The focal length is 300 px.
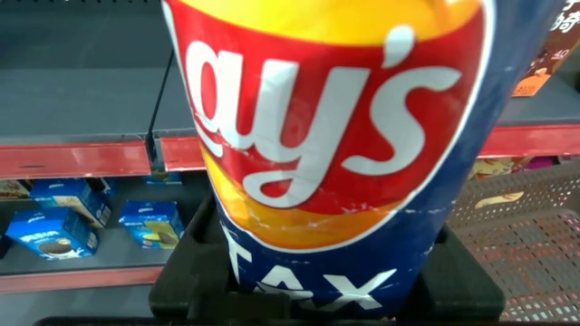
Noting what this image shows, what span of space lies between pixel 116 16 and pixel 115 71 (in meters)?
0.14

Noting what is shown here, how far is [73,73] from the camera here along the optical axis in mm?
381

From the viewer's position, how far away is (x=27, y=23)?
443 mm

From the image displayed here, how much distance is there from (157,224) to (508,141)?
584 millimetres

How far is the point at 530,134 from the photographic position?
360 millimetres

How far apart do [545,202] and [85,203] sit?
0.81 m

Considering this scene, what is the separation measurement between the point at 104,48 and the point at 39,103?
12.1 centimetres

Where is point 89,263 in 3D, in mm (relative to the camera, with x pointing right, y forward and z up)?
(-427, 625, -215)

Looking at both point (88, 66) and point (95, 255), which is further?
point (95, 255)

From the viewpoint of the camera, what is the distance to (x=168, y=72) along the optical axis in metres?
0.39

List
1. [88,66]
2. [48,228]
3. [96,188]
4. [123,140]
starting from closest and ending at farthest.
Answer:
1. [123,140]
2. [88,66]
3. [48,228]
4. [96,188]

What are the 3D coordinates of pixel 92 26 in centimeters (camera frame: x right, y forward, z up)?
(-30.1, 44.8, 20.8)

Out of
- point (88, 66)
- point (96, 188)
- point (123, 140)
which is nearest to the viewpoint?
point (123, 140)

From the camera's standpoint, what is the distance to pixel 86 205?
618 mm

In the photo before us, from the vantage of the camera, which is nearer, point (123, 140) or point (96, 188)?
point (123, 140)

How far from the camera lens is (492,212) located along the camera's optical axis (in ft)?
1.36

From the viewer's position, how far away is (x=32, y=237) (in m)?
0.56

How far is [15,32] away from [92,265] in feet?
1.49

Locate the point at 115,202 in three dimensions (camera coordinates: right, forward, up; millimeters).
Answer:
(-422, 714, -96)

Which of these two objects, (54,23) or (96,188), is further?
(96,188)

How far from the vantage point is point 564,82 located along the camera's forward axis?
0.40 meters

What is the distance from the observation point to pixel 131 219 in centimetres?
56.7

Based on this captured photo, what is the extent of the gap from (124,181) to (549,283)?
0.84 m
